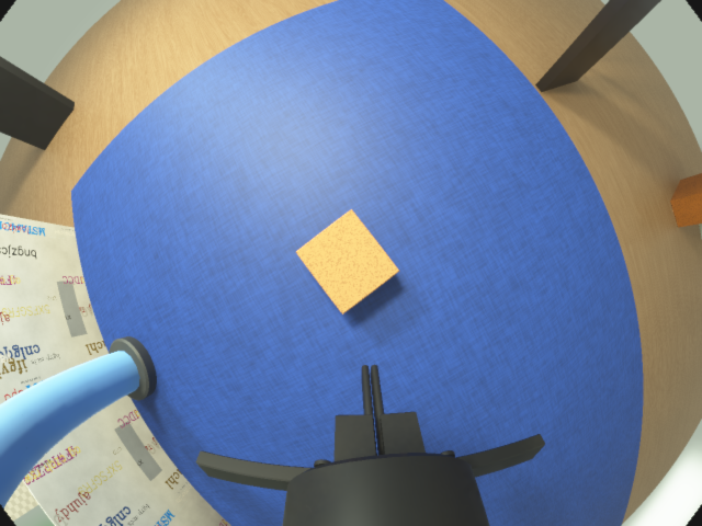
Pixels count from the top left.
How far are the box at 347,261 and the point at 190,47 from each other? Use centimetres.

183.0 centimetres

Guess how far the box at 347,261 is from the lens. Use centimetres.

22.9 centimetres

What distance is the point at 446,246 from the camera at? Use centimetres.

25.8 centimetres

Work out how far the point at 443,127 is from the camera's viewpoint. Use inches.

10.4 inches

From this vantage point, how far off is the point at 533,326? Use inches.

9.9 inches

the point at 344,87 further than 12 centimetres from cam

yes

